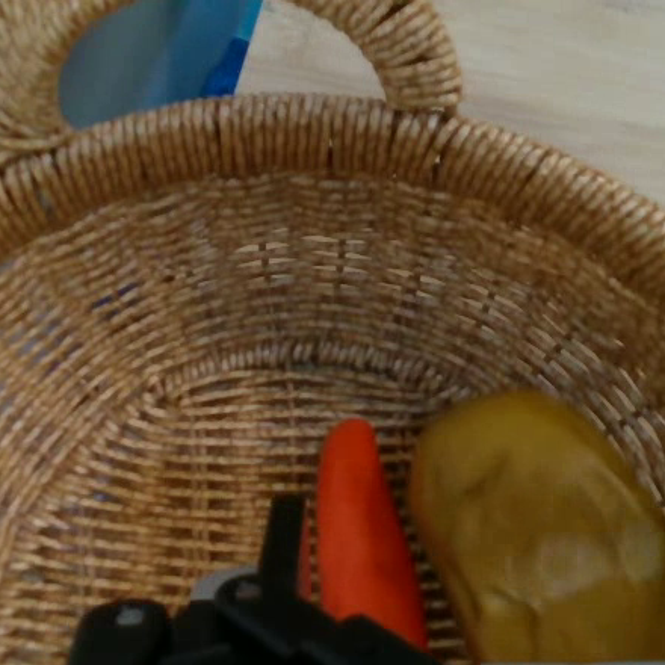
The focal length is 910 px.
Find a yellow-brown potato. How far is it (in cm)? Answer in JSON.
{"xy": [553, 528], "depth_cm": 19.9}
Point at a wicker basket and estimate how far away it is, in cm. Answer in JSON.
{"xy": [77, 395], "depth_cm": 26.4}
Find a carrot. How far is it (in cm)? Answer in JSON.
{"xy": [358, 538], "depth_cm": 22.5}
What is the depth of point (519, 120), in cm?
28.7
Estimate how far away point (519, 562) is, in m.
0.198
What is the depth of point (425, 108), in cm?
20.3
